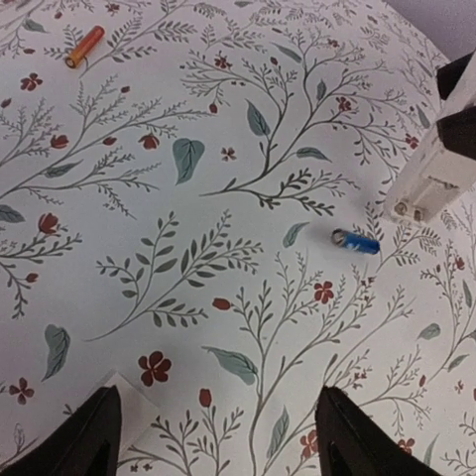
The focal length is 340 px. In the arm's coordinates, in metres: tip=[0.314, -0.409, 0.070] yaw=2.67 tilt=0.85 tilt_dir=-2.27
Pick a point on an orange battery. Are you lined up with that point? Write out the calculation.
Orange battery: at (85, 45)
Where the gripper would land, going straight down: (185, 391)
Error right in the image: about -0.086 m
Error up in the image: about 0.217 m
Image right, in the arm's axes = (cos(yaw), sin(yaw)) = (cos(2.67), sin(2.67)) = (-0.891, 0.454)
Image up, in the arm's axes = (-sin(yaw), cos(yaw)) = (-0.454, -0.891)
Move = error right * image right + error up * image up = -0.086 * (-0.891, 0.454) + 0.217 * (-0.454, -0.891) = (-0.022, -0.232) m
New position = tip + move = (0.314, -0.409) + (-0.022, -0.232) = (0.292, -0.641) m
Distance to move = sqrt((-0.022)^2 + (-0.232)^2) = 0.233 m
Lined up (within 0.02 m)? 0.233 >= 0.02, so no
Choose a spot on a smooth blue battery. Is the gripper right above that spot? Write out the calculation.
Smooth blue battery: at (343, 238)
Where the gripper would land, going straight down: (185, 391)
Error right in the image: about 0.097 m
Error up in the image: about 0.088 m
Image right, in the arm's axes = (cos(yaw), sin(yaw)) = (cos(2.67), sin(2.67)) = (-0.891, 0.454)
Image up, in the arm's axes = (-sin(yaw), cos(yaw)) = (-0.454, -0.891)
Move = error right * image right + error up * image up = 0.097 * (-0.891, 0.454) + 0.088 * (-0.454, -0.891) = (-0.126, -0.034) m
New position = tip + move = (0.314, -0.409) + (-0.126, -0.034) = (0.188, -0.443) m
Distance to move = sqrt((-0.126)^2 + (-0.034)^2) = 0.131 m
Lined up (within 0.02 m)? 0.131 >= 0.02, so no
